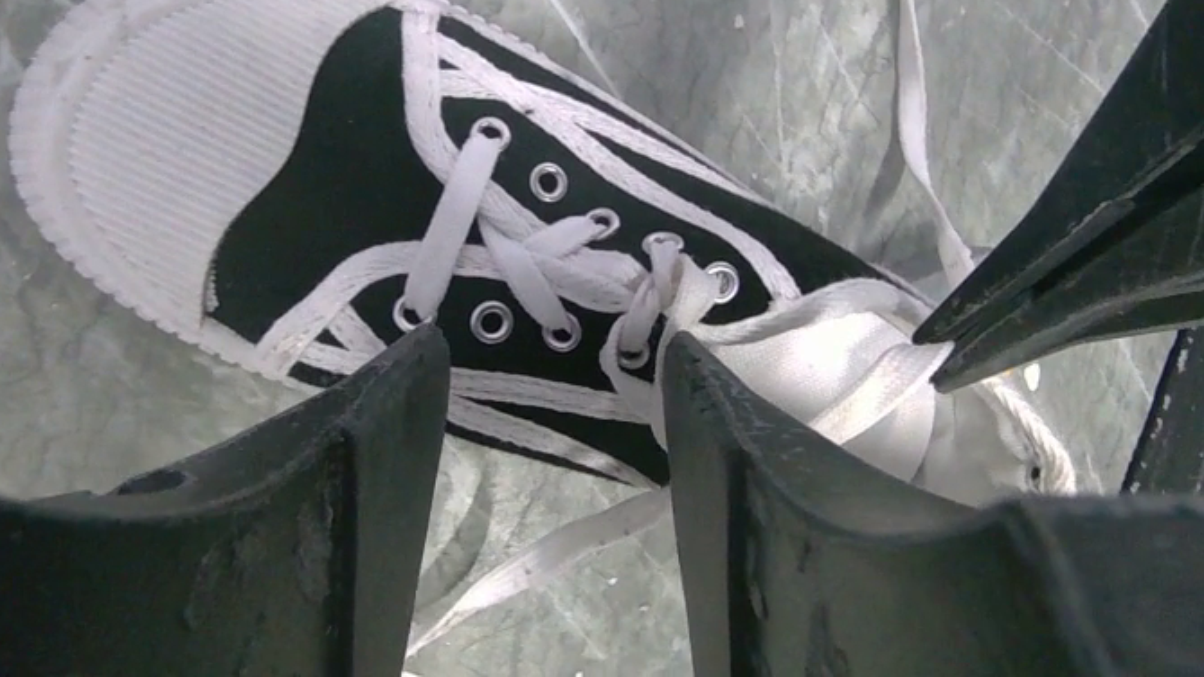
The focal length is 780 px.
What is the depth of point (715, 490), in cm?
8.9
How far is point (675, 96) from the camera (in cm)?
23.3
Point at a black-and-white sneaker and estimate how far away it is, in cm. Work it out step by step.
Position in the image: (321, 171)
Edges: (31, 68), (1058, 446)
Span in pixels = √((1058 - 31)² + (446 - 68)²) = 1094 px
Actual span ≈ 22.6 cm
Distance from the camera = focal length · actual span / span in pixels = 780 · 22.6 / 1094 = 16.1 cm
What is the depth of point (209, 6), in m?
0.149
